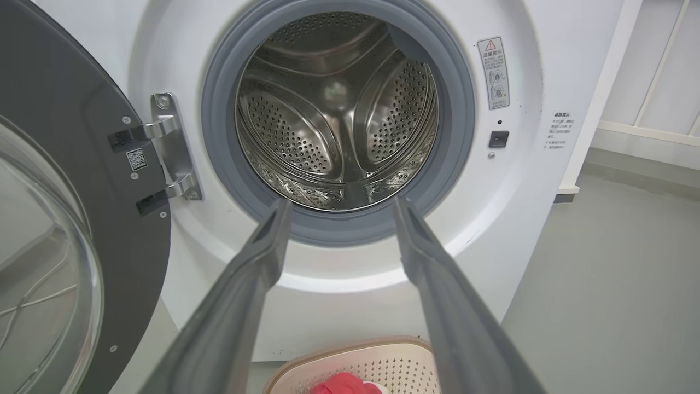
Input: So is point (153, 110) further from the camera than 0.1m, would you say? (Y/N)
Output: Y.
Input: Relative to the camera, is point (594, 156) nearer than the drum? (Y/N)
Output: N.
Input: Which one is closer up, point (554, 169) or the basket? Answer in a sentence.
Output: Point (554, 169) is closer.
